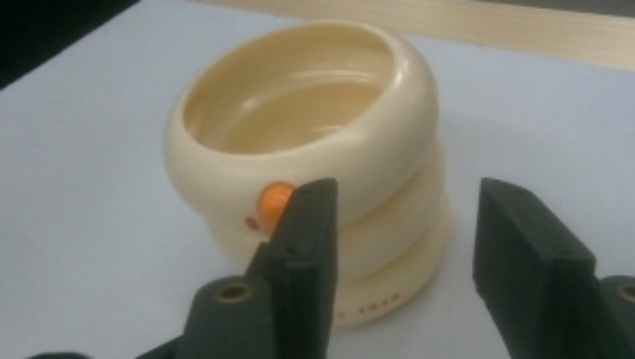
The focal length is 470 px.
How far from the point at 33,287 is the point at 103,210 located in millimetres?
57

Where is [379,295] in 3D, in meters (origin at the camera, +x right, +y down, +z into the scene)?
(0.025, 0.047, 0.186)

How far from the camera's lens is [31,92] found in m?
0.45

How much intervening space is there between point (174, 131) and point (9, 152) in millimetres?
286

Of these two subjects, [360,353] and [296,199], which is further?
[360,353]

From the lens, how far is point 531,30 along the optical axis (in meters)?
0.36

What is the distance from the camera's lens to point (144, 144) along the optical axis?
13.67 inches

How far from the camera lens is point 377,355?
0.637ft

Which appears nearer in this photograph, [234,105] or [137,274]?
[234,105]

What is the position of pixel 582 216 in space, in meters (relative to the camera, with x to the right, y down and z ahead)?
(0.128, 0.018, 0.211)

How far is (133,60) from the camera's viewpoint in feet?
1.45

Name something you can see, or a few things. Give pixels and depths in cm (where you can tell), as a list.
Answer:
- cream container (306, 165): 14.1 cm
- small orange knob (279, 204)

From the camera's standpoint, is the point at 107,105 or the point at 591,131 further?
the point at 107,105

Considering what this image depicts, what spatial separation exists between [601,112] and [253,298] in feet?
0.85

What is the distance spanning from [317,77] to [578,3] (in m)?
1.66

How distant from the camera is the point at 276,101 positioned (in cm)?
21.6

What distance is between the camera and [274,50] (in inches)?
7.95

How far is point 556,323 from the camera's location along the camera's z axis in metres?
0.07
